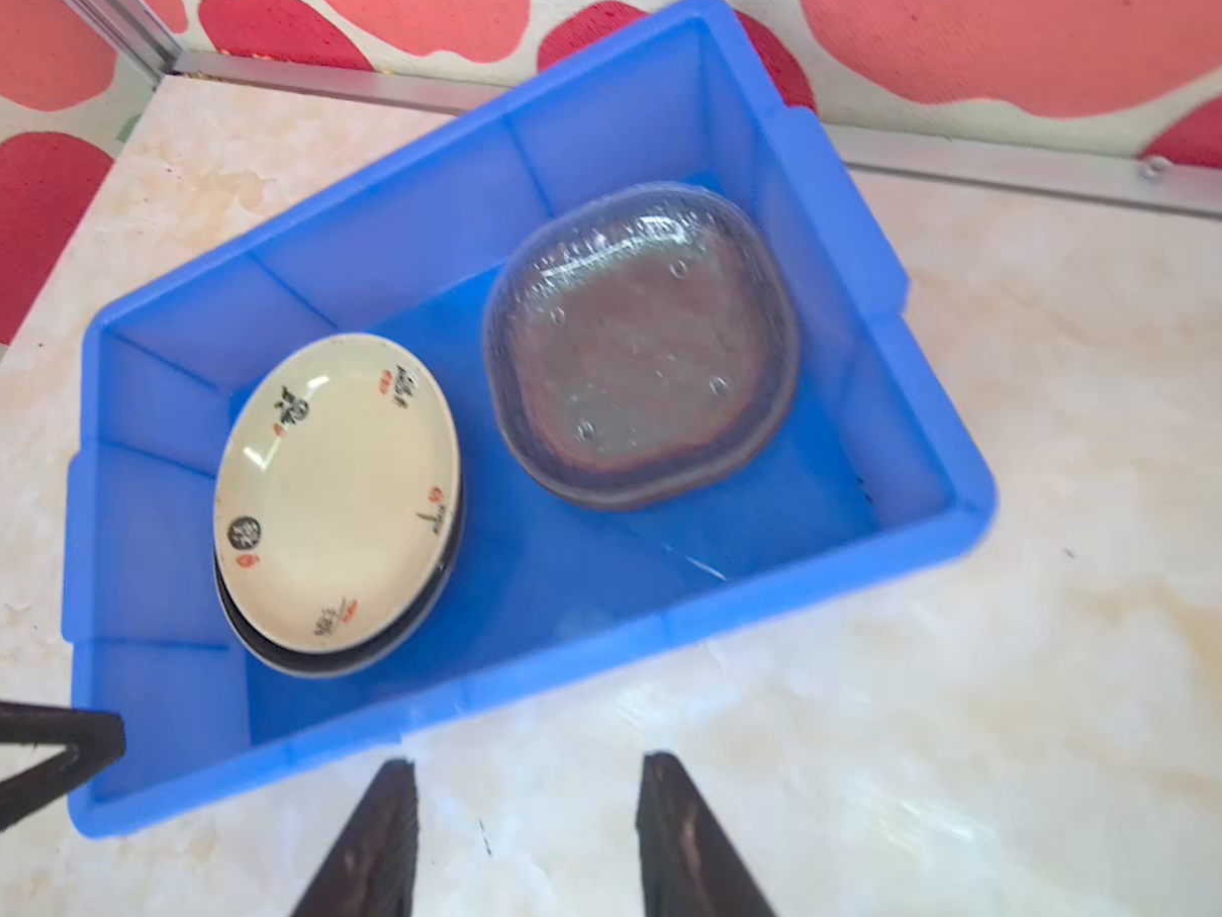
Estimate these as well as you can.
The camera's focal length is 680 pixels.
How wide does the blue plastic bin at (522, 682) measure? around 24.0cm
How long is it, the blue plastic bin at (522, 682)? around 37.5cm
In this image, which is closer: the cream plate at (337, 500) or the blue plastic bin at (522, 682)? the blue plastic bin
